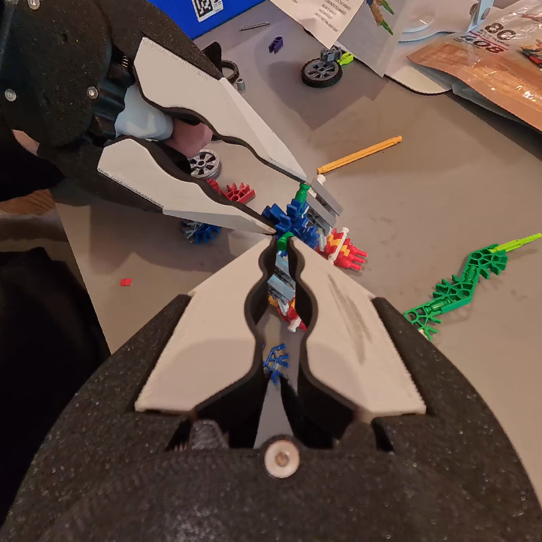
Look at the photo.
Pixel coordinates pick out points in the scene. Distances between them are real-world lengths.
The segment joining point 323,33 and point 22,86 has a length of 20 centimeters.
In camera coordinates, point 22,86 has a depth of 15 centimeters.
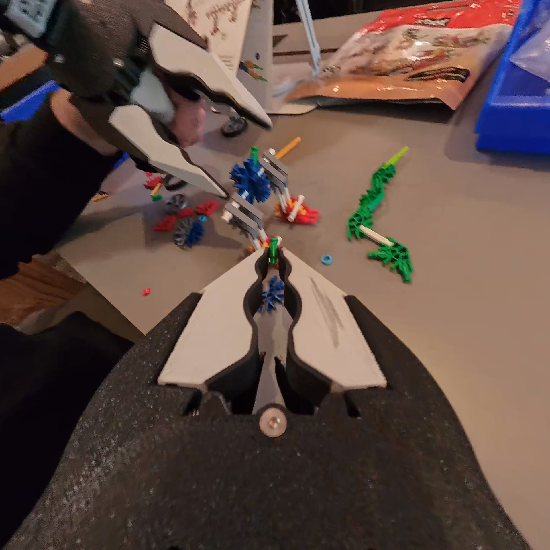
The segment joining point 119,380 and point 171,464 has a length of 3 centimeters.
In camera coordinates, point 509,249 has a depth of 18 centimeters.
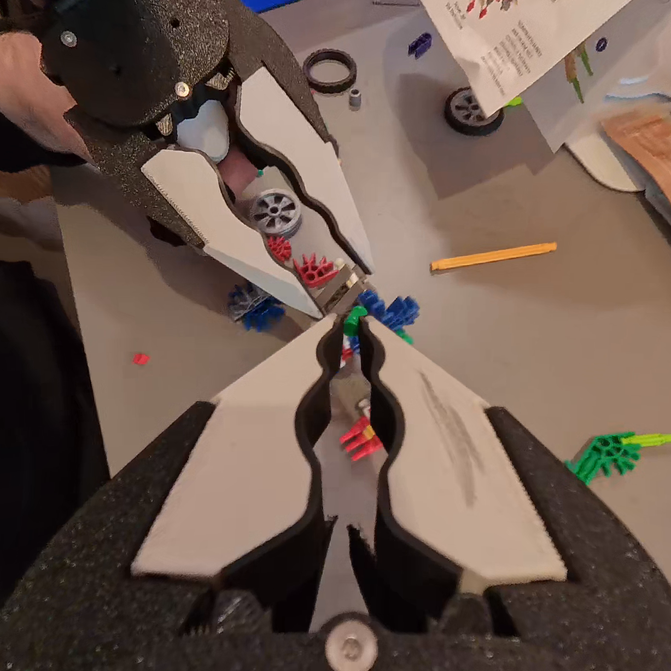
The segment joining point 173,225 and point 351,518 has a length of 17 centimeters.
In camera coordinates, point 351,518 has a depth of 24 centimeters.
